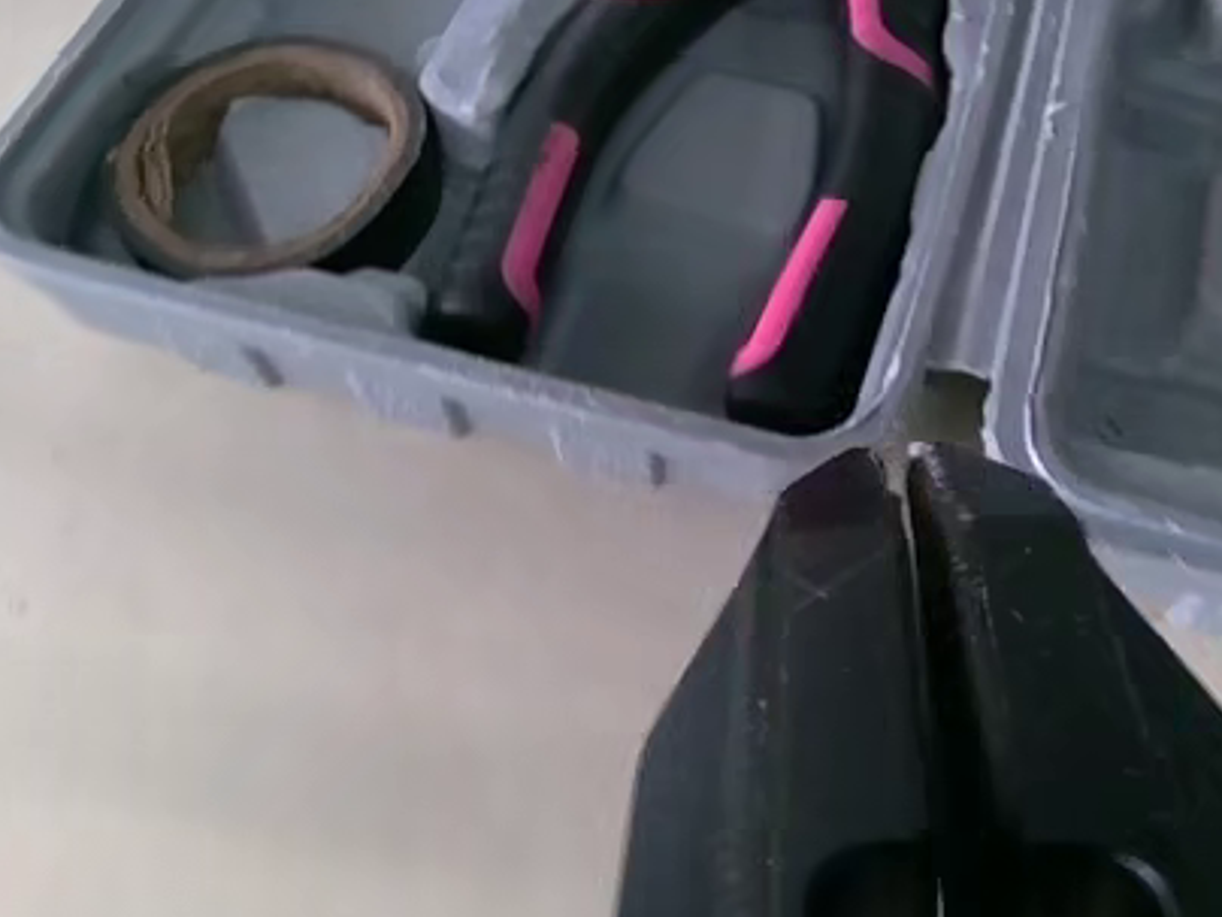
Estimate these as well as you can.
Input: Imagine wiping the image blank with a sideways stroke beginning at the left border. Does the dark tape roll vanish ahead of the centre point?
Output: Yes
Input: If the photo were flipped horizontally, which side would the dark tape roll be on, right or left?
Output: Right
